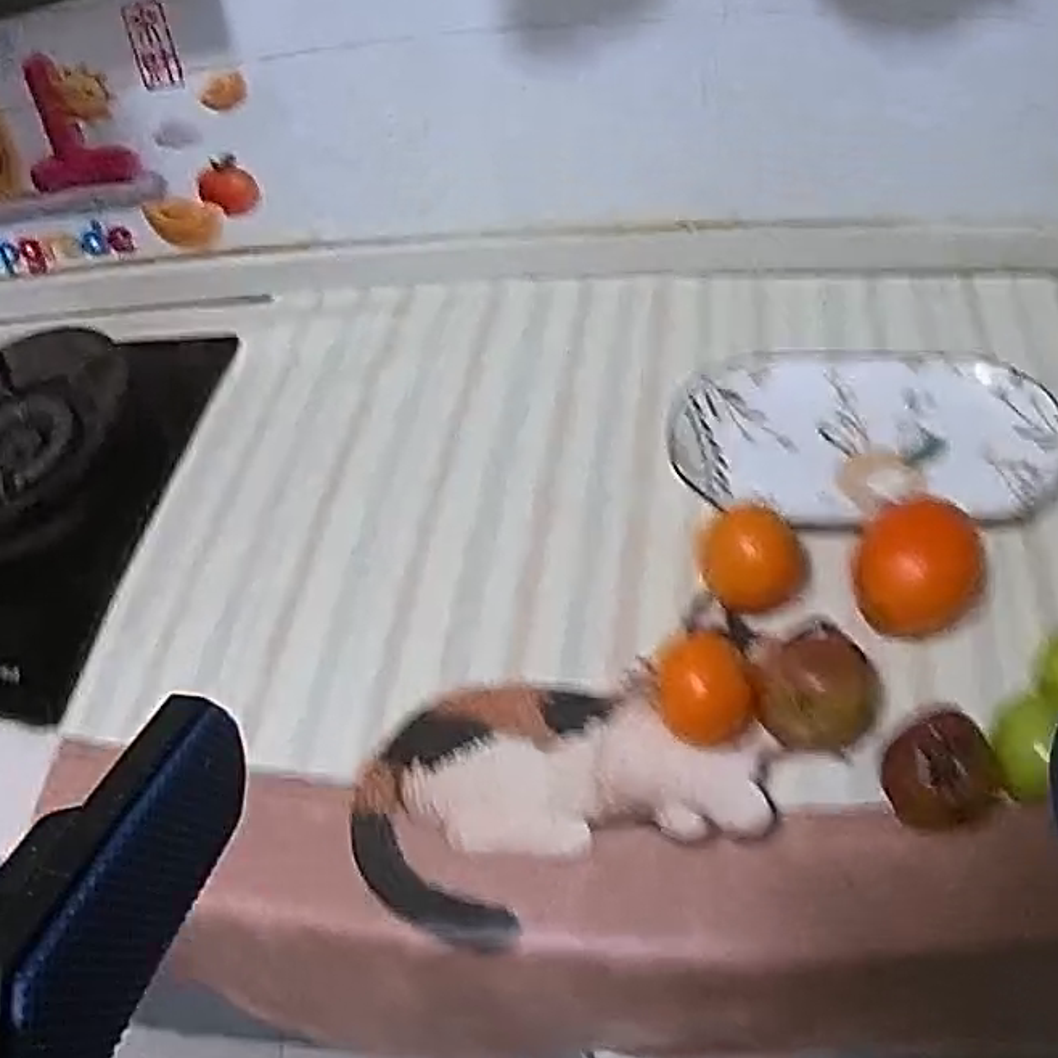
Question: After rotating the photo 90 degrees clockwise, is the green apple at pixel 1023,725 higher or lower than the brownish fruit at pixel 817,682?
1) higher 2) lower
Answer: 2) lower

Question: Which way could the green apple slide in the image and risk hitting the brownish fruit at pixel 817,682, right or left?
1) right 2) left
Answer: 2) left

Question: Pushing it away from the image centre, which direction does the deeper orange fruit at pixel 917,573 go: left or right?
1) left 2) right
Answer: 2) right

